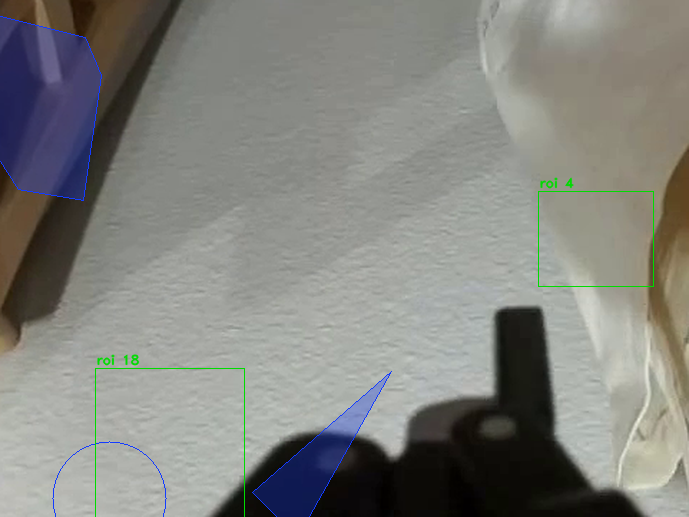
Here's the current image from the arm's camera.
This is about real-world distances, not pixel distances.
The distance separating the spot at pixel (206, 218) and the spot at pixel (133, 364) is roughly 16.2 cm.
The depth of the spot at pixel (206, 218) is 92.8 cm.
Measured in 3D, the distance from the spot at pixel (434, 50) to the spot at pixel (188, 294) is 35.8 cm.
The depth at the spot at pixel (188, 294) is 86.3 cm.
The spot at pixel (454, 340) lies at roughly 75.2 cm from the camera.
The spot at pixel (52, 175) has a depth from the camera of 87.0 cm.
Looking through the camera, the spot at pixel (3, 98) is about 91.1 cm away.
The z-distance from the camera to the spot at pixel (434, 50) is 103.6 cm.
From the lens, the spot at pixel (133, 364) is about 81.9 cm away.
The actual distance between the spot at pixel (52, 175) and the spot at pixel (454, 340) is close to 34.8 cm.
